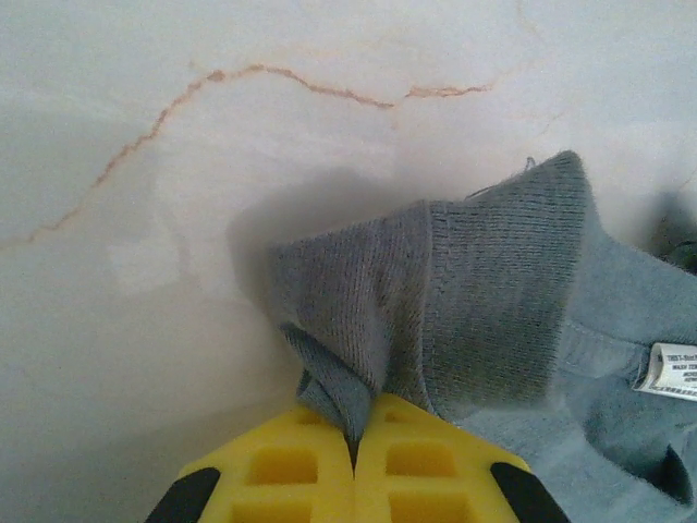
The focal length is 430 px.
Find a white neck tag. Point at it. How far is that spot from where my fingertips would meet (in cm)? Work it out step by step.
Where the fingertips would meet: at (356, 420), depth ≈ 9.4 cm
White neck tag: at (667, 372), depth ≈ 11.2 cm
Forward = object depth - fingertip depth = 11.2 - 9.4 = 1.8 cm
Right of the fingertips ≈ 8.3 cm
Down from the fingertips ≈ -0.5 cm
Straight-line distance = √(forward² + right² + down²) = √(1.8² + 8.3² + (-0.5)²) = 8.5 cm
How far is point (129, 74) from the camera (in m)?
0.07
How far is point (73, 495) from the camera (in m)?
0.07
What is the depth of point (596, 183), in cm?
14.3
